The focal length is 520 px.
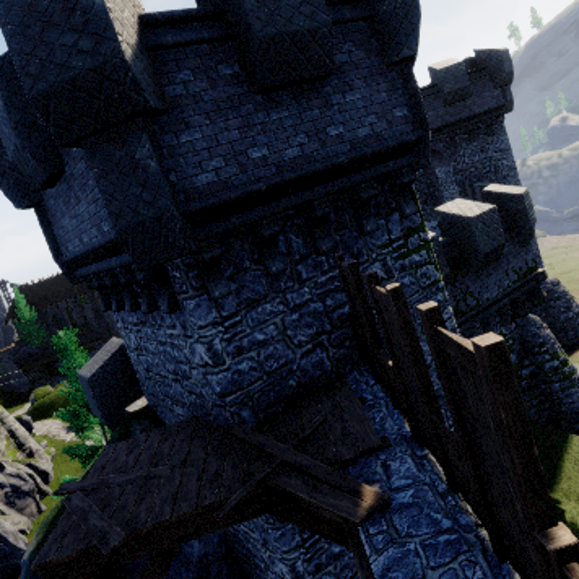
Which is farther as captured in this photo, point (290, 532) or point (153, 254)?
point (290, 532)

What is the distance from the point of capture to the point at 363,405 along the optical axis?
7.38 metres

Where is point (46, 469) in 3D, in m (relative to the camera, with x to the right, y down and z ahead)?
(-13.92, 10.20, 29.94)

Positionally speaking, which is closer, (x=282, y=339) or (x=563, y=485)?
(x=282, y=339)

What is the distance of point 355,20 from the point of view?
8.28 m

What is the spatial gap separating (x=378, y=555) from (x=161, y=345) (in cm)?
564

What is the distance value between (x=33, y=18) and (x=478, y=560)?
23.2ft

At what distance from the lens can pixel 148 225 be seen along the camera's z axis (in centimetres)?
664

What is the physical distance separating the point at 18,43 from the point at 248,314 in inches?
178

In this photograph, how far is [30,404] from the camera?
50910 millimetres

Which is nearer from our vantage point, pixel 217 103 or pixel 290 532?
pixel 217 103

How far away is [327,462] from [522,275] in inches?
607

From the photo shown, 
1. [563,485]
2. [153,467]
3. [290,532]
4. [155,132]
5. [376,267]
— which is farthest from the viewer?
[563,485]

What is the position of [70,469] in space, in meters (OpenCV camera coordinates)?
(-12.99, 10.57, 31.06)

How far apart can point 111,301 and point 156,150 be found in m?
5.29

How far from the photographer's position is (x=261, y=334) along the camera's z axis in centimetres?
783

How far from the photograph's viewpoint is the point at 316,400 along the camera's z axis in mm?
7837

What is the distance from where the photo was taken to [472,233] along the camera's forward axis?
54.7ft

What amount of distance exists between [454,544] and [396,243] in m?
5.81

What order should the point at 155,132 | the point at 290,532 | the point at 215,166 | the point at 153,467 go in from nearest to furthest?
the point at 155,132 → the point at 215,166 → the point at 153,467 → the point at 290,532

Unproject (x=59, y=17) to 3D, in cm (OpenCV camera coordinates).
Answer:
(-265, -314, 581)

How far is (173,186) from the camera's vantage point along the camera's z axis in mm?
6662

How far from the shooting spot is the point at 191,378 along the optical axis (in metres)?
8.44
